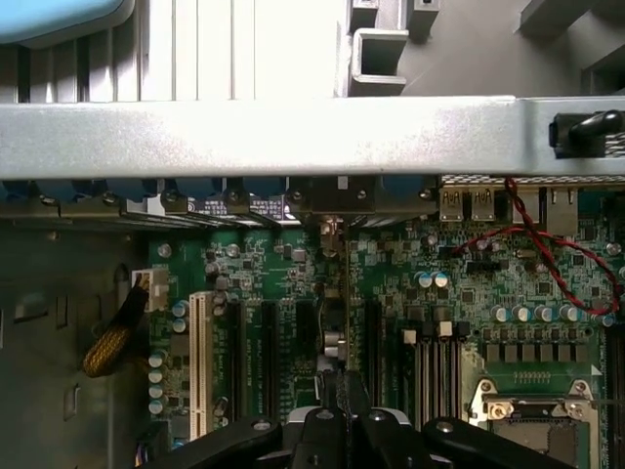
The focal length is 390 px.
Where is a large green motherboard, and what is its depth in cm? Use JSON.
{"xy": [472, 336], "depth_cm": 23.0}
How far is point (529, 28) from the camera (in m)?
0.242
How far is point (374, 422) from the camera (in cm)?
10.2
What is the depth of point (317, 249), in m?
0.234
